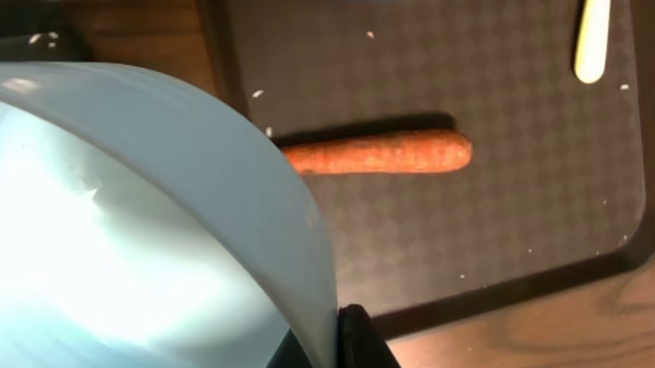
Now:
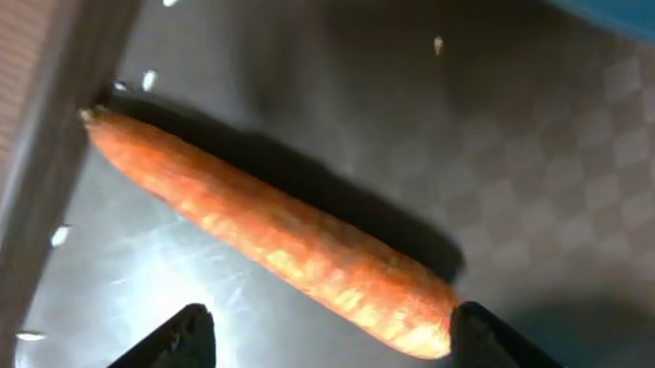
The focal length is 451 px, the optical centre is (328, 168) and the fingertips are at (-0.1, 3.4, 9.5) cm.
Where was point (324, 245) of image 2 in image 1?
[383, 143]
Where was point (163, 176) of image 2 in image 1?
[304, 160]
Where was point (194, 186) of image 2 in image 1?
[317, 156]
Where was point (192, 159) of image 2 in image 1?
[310, 147]
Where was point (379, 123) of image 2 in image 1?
[370, 85]
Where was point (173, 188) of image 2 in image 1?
[310, 162]
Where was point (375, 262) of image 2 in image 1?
[408, 137]
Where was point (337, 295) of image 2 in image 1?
[403, 160]
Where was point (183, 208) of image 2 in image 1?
[318, 168]
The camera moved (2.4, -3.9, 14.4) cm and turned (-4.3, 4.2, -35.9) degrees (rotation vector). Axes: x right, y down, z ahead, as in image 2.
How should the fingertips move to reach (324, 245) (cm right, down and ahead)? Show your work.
Match in image 1: (383, 143)
Lens distortion: small
With the camera's turn undone = (383, 143) rotated by (4.3, -4.2, 35.9) degrees = (366, 138)
Parallax in y = 138 - 245 = -107 px
Pixels from centre = 138 - 168 = -30 px
Depth = (focal length · move down - pixels from centre · move ahead) / parallax = (451 · (-3.9) - (-30) · 14.4) / (-107) = (-1758.9 - (-432)) / (-107) = -1326.9 / (-107) = 12.4 cm
Right of the camera = (x - centre x) · depth / focal length = (324 - 328) · 12.4 / 451 = -0.1 cm
Down from the camera = (y - centre y) · depth / focal length = (245 - 168) · 12.4 / 451 = 2.1 cm
From the fingertips = (right, down, depth) - fingertips = (-0.1, 2.1, 12.4) - (-0.1, 3.4, 9.5) = (0.0, -1.3, 2.9) cm
Would closing now pinch that exact spot? no
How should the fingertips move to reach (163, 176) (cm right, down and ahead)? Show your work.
Match in image 1: (304, 160)
Lens distortion: small
With the camera's turn undone = (304, 160) rotated by (4.3, -4.2, 35.9) degrees = (292, 105)
Parallax in x = 292 - 163 = 129 px
Pixels from centre = 292 - 328 = -36 px
Depth = (focal length · move right - pixels from centre · move ahead) / parallax = (451 · 2.4 - (-36) · 14.4) / 129 = (1082.4 - (-518.4)) / 129 = 1600.8 / 129 = 12.4 cm
Right of the camera = (x - centre x) · depth / focal length = (163 - 328) · 12.4 / 451 = -4.5 cm
Down from the camera = (y - centre y) · depth / focal length = (176 - 168) · 12.4 / 451 = 0.2 cm
From the fingertips = (right, down, depth) - fingertips = (-4.5, 0.2, 12.4) - (-0.1, 3.4, 9.5) = (-4.4, -3.2, 2.9) cm
Would closing now pinch that exact spot? no
